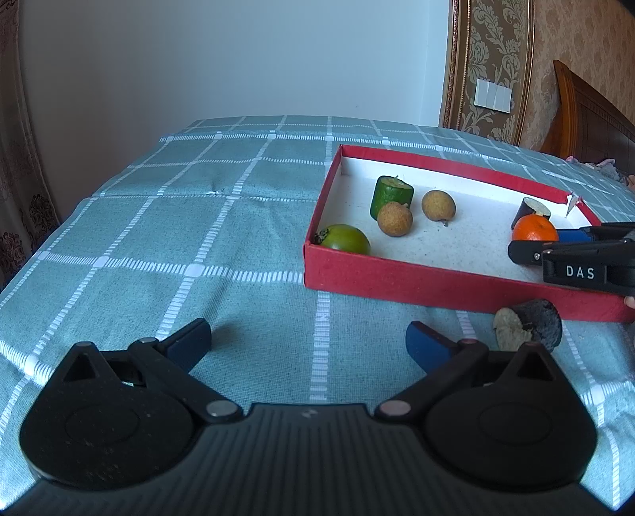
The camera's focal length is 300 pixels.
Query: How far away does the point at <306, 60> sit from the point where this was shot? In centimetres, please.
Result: 66.4 cm.
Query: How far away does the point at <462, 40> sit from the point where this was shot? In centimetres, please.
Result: 59.2 cm.
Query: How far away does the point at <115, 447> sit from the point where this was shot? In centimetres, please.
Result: 3.9 cm.
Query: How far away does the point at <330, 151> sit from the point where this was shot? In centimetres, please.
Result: 39.6 cm.
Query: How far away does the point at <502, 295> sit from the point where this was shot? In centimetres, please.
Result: 14.7 cm.
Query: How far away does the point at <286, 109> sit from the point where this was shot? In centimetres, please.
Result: 73.7 cm.
